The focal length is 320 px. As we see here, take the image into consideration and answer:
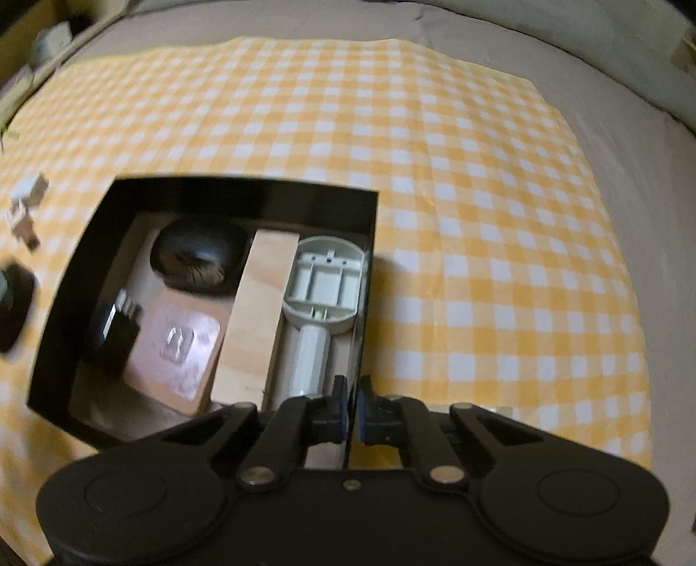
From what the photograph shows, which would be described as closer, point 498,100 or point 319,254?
point 319,254

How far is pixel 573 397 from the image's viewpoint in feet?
0.699

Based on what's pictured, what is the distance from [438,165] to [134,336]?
1.000 ft

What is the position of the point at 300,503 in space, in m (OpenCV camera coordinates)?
(-0.010, 0.035, 0.049)

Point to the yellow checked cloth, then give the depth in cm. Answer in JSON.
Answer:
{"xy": [479, 218], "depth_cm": 26.9}

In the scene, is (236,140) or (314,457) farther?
(236,140)

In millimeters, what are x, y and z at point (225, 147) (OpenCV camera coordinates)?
(-132, -159, 287)

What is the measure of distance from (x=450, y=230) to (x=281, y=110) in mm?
232

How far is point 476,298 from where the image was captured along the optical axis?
237mm

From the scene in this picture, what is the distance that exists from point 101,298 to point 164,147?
19.4 centimetres

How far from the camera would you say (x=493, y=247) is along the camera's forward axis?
0.844 ft

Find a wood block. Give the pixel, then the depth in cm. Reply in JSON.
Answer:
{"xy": [257, 314], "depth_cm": 20.1}

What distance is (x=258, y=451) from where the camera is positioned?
6.3 cm

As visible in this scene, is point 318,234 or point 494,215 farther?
point 494,215

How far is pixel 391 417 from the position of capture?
0.313 ft

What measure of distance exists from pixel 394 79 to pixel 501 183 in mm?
203

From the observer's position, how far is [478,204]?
0.276 m

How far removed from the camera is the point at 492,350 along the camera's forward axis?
22.2 cm

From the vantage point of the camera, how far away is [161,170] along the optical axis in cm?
27.1
